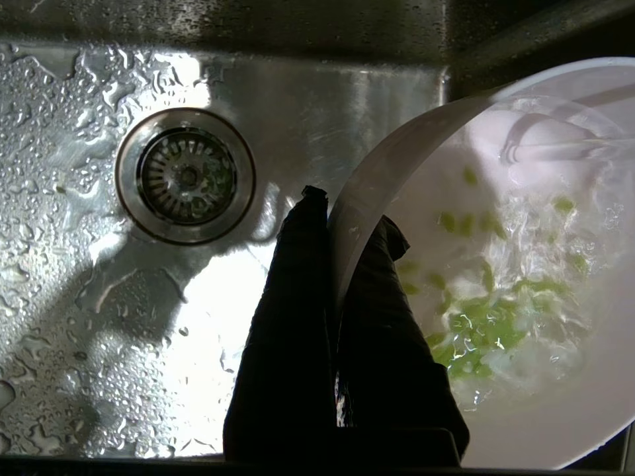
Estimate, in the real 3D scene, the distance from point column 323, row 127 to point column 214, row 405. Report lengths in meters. 0.278 meters.
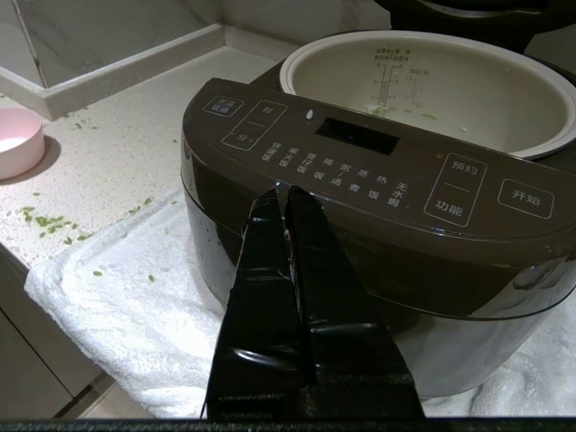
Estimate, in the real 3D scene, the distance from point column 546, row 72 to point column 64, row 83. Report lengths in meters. 0.621 meters.
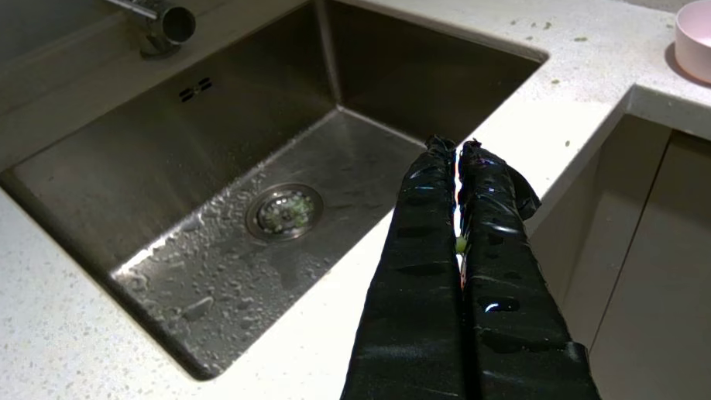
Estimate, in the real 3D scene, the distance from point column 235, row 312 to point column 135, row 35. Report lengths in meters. 0.378 meters.
